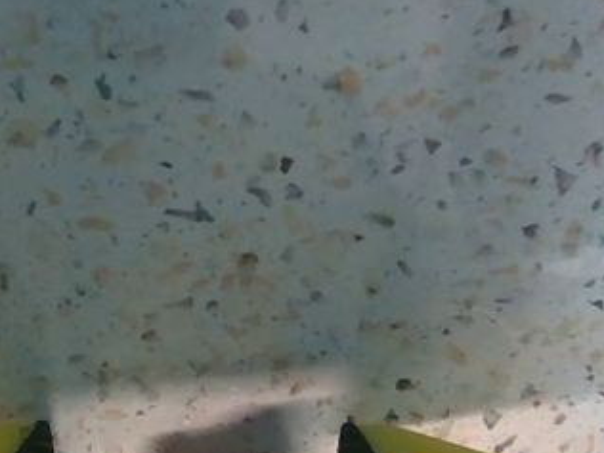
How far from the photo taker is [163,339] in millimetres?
91

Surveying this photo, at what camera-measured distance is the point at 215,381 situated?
0.095 metres

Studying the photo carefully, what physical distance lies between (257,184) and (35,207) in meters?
0.025

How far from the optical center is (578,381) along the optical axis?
10.8 centimetres

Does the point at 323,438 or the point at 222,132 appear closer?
the point at 222,132

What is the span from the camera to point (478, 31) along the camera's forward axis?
8.4 centimetres

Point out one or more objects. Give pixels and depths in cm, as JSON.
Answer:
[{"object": "desk", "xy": [182, 60], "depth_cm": 7.8}]

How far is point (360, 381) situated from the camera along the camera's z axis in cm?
10.0

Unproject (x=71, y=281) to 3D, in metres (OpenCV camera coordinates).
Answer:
(-0.027, 0.007, 0.085)

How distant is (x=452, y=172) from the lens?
91 millimetres

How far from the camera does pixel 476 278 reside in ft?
0.319

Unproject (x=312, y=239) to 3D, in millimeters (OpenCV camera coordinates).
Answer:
(1, 2, 90)

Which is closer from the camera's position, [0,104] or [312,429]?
[0,104]

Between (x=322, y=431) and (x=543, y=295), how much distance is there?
0.033 metres

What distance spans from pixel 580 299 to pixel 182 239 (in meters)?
0.052

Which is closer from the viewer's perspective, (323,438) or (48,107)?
(48,107)

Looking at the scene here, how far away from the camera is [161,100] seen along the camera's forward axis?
0.259 feet

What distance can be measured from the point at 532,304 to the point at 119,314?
5.2cm
